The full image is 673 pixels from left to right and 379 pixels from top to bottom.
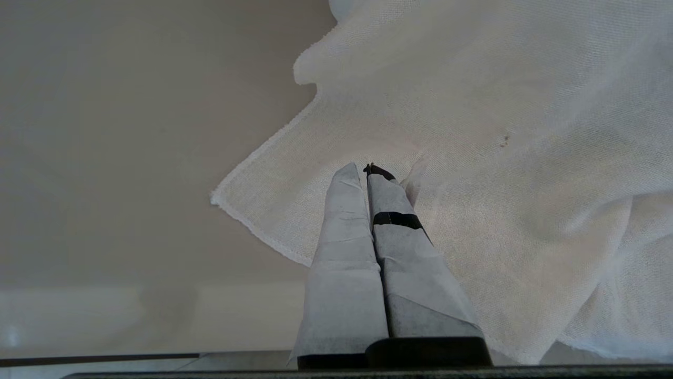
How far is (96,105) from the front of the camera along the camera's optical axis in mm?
216

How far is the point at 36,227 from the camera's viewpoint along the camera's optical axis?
0.215 meters

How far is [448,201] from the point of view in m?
0.185

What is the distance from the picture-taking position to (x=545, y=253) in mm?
167

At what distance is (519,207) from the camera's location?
0.577ft

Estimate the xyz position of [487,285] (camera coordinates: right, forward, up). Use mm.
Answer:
(77, 174, -49)

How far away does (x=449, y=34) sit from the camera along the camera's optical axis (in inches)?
5.63

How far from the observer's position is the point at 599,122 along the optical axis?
0.145 m

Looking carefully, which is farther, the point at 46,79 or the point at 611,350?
the point at 46,79

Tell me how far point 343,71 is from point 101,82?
0.160 metres

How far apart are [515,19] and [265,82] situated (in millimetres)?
141

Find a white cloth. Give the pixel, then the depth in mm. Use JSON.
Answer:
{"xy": [472, 132], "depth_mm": 166}

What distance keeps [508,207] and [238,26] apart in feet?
0.633

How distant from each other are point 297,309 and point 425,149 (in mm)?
118

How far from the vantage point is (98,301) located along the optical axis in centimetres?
21.0

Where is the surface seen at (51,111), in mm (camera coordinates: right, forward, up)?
(-187, 218, 52)
